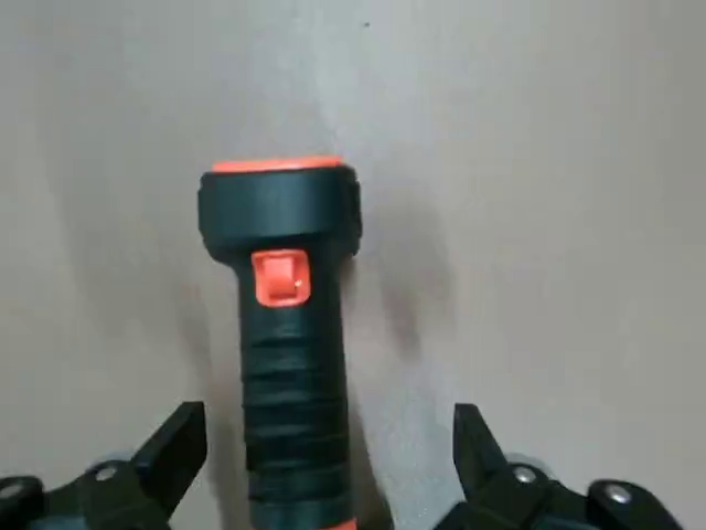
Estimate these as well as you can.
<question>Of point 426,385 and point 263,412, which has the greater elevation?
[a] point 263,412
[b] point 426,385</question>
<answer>a</answer>
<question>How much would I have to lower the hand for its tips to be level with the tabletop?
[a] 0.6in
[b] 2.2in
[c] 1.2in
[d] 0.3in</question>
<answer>c</answer>
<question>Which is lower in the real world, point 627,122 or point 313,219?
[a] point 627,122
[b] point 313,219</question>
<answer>a</answer>
